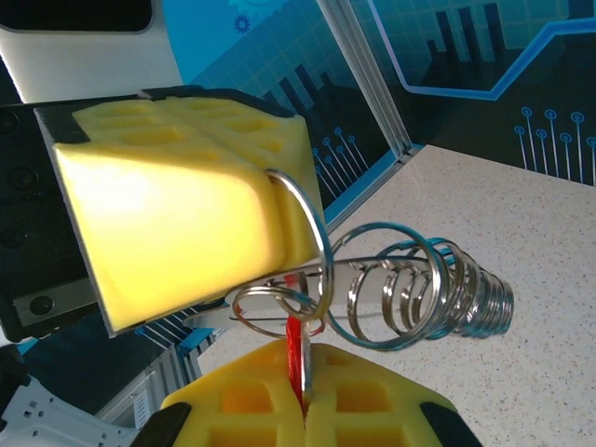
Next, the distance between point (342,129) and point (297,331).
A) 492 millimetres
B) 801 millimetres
B

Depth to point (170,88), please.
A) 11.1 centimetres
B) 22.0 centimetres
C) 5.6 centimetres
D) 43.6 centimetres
A

